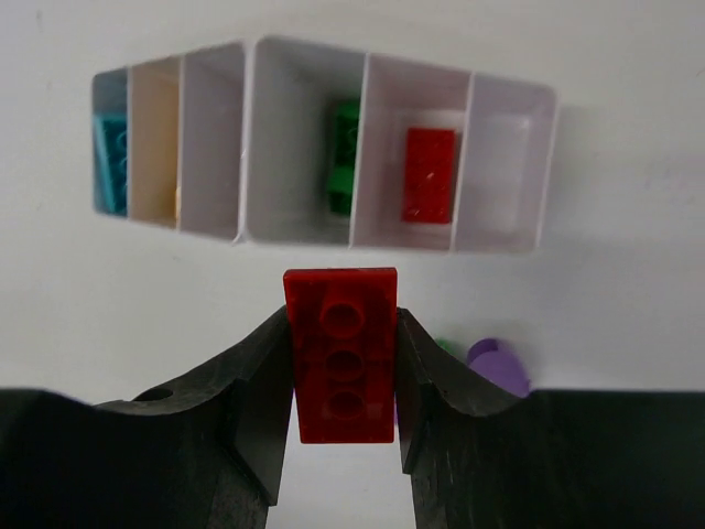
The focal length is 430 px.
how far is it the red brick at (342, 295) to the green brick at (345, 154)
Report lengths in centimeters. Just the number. 19.9
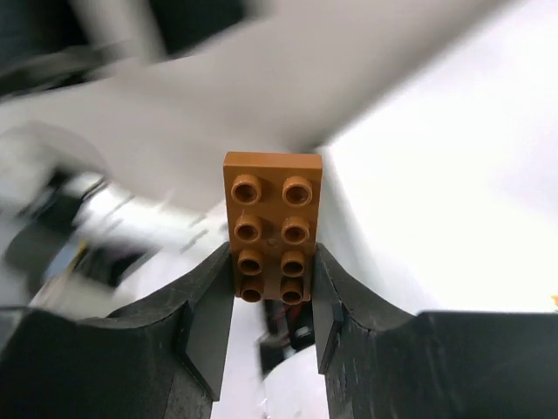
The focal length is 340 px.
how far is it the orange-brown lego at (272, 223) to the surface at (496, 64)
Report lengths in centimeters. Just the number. 48.4
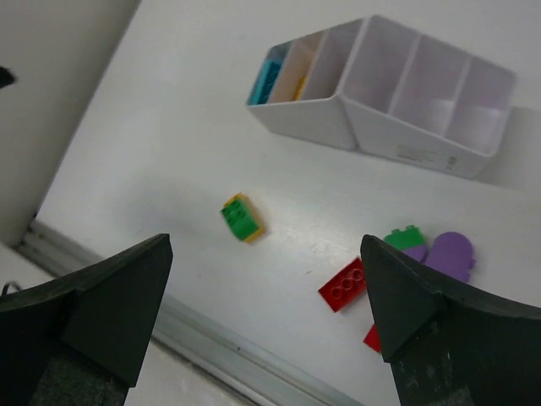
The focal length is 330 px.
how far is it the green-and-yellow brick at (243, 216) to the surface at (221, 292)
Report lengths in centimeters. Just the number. 11.2
